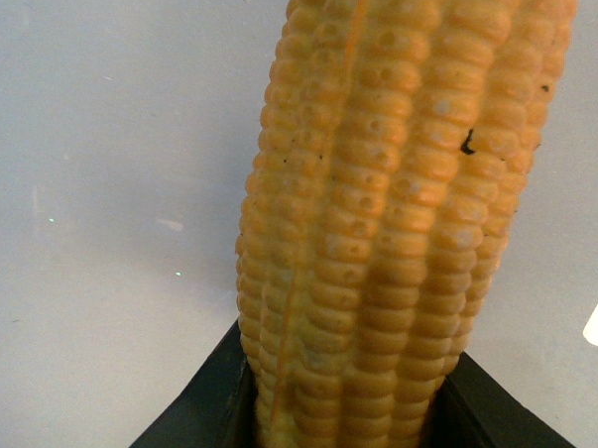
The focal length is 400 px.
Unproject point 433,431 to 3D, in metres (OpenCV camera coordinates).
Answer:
(0.025, 0.038, 0.072)

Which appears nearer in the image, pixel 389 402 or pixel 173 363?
pixel 389 402

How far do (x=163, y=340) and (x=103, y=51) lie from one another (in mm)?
111

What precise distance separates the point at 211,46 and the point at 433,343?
0.388 ft

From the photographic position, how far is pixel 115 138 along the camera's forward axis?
0.473 feet

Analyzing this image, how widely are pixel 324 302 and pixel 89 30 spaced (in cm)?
13.6

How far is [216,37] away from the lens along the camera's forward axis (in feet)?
0.437

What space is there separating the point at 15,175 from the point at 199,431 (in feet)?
0.469

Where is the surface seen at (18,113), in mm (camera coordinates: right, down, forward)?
(-105, -41, 146)

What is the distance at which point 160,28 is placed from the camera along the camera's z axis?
135 millimetres

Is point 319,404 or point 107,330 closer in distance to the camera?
point 319,404

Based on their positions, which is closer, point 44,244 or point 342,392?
point 342,392

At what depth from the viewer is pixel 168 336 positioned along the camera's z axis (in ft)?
0.516

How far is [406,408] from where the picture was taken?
0.214ft

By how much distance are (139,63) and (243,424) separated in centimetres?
12.4

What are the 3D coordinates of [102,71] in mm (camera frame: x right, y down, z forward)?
(-70, -54, 140)

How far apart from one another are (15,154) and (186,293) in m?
0.085

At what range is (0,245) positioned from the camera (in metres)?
0.158

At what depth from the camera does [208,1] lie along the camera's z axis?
13.1 centimetres

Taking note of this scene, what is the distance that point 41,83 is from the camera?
0.470 feet

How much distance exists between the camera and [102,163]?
0.481 ft
